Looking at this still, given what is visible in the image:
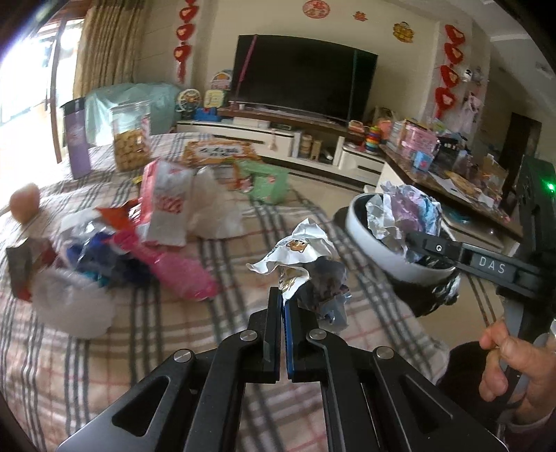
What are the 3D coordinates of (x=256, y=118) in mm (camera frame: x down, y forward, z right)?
(-1005, 1579, -203)

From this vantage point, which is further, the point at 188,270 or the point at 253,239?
the point at 253,239

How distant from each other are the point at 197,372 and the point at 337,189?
5.606 feet

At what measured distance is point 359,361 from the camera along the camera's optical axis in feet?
0.22

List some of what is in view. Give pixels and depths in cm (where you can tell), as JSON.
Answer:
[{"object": "white plastic bag", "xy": [212, 205], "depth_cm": 21.9}, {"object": "crumpled wrapper", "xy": [302, 250], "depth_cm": 12.2}, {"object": "checked tablecloth", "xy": [104, 365]}]

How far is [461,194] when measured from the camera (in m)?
0.80

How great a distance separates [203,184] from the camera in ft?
0.69

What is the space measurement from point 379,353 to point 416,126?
4.447 feet

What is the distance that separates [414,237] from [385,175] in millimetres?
1289

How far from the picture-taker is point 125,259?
148mm

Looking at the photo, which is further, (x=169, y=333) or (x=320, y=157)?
(x=320, y=157)

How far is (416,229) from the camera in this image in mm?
176

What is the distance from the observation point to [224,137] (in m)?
1.68

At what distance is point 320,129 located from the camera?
1540 millimetres

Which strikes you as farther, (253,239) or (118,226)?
(253,239)

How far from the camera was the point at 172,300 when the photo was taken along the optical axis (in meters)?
0.17

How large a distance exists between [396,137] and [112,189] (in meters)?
1.43

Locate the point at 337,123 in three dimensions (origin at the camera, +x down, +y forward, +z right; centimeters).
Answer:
(-98.1, 159.7, 48.0)
